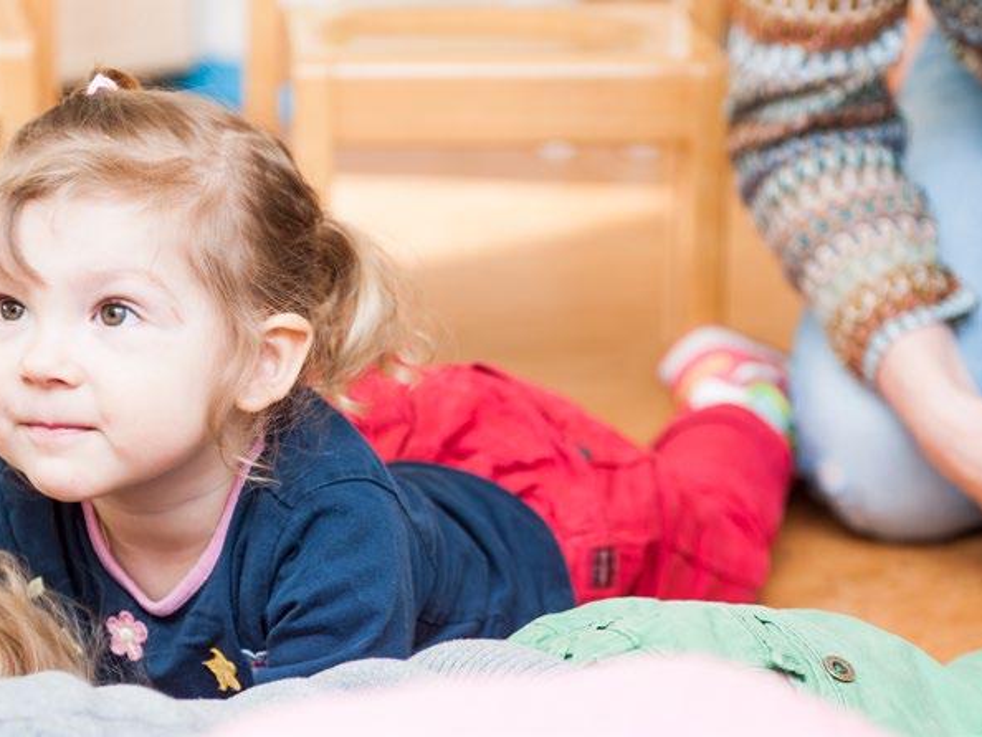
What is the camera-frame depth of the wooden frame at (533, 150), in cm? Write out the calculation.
Edge pixels: (298, 158), (725, 158)
Actual span parallel to the image plane ≈ 26.7 cm
Span in pixels = 725 − 298 = 427 px
Focal length ≈ 3180 px
Distance from the camera = focal length × actual span / span in pixels = 3180 × 26.7 / 427 = 198.8 cm
